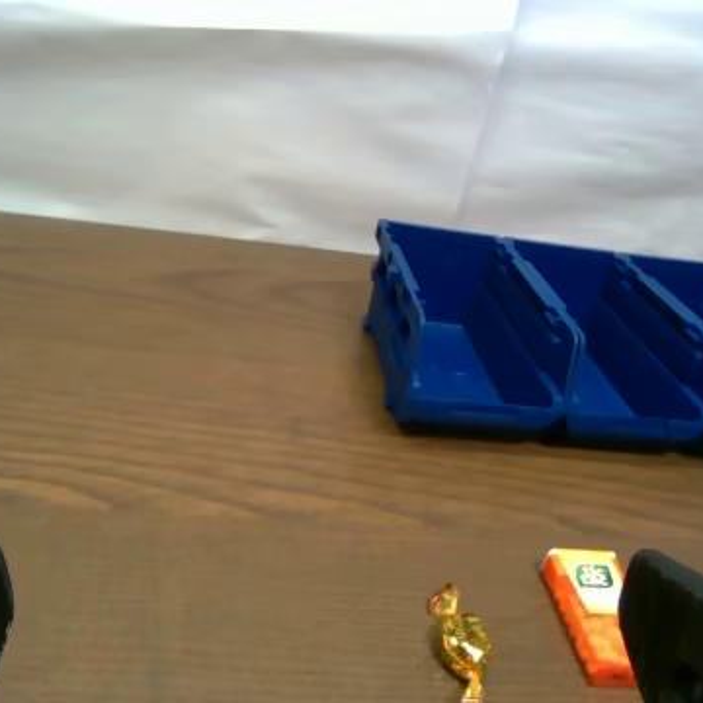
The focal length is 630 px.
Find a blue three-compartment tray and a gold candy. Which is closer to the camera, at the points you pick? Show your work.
Blue three-compartment tray: pixel (649, 344), depth ~ 44.4 cm
Gold candy: pixel (461, 633), depth ~ 27.3 cm
Comparison: 27.3 < 44.4
Answer: gold candy
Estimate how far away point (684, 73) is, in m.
0.548
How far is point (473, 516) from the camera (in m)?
0.345
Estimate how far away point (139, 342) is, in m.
0.433
